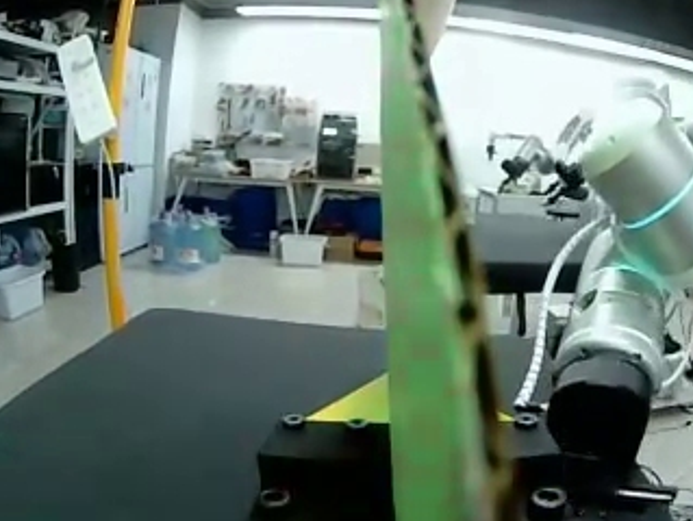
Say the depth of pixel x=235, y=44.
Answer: roughly 456 cm
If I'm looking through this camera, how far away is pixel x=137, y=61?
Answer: roughly 374 cm
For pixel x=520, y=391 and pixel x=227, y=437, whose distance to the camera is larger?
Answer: pixel x=520, y=391
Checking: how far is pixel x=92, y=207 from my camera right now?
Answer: roughly 351 cm
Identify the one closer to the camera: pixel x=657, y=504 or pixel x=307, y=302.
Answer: pixel x=657, y=504
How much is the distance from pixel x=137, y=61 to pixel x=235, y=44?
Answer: roughly 123 cm
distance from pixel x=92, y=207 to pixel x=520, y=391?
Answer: roughly 388 cm
